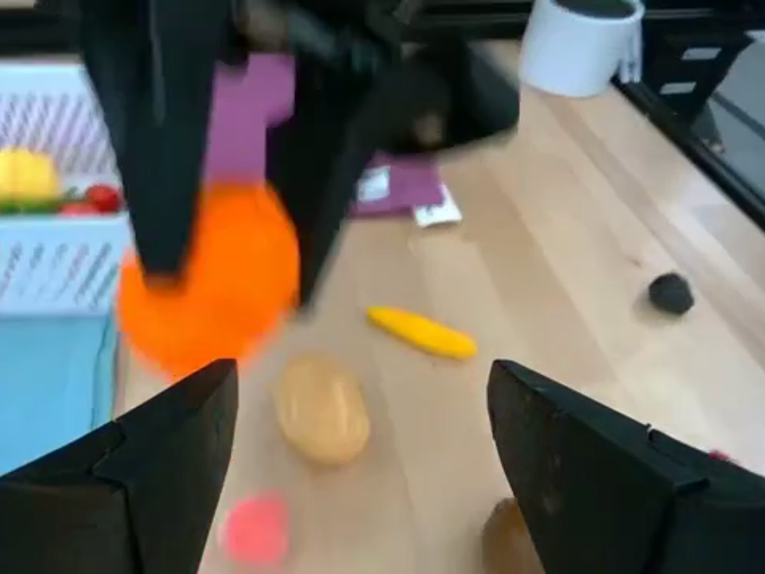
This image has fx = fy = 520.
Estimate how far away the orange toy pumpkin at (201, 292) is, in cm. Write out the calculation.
Actual span ~ 5.1 cm
Endpoints: (135, 349), (288, 219)
Span in pixels = sqrt((288 - 135)**2 + (349 - 219)**2) = 201 px
Depth = focal length * actual span / span in pixels = 520 * 5.1 / 201 = 13.2 cm
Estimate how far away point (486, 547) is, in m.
0.219
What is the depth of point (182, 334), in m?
0.126
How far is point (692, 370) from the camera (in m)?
0.307
